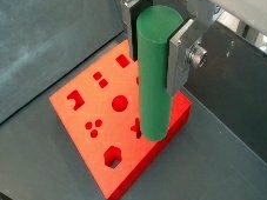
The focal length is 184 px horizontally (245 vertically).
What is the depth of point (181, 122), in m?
0.417
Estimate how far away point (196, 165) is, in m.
0.392
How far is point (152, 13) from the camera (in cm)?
12.9
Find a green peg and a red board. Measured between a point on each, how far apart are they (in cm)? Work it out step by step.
Green peg: pixel (156, 78), depth ≈ 13.3 cm
Red board: pixel (112, 113), depth ≈ 39.3 cm
Gap across the image ≈ 8.6 cm
Depth gap = 39.3 - 13.3 = 26.0 cm
Straight-line distance = √(gap across the image² + depth gap²) = √(8.6² + 26.0²) = 27.4 cm
